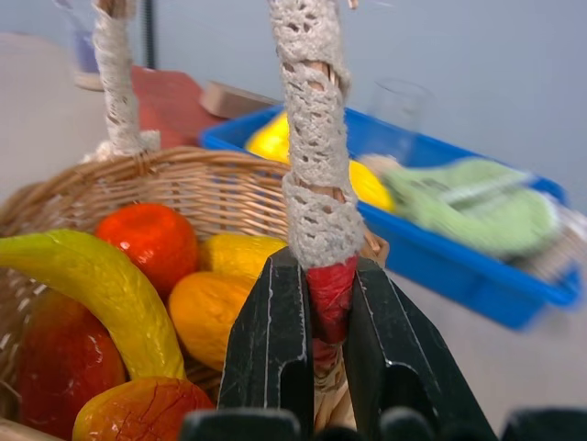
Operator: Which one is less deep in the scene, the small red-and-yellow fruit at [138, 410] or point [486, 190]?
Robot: The small red-and-yellow fruit at [138, 410] sits closer.
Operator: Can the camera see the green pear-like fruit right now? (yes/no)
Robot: no
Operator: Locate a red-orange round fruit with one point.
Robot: [156, 235]
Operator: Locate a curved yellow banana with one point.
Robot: [104, 280]
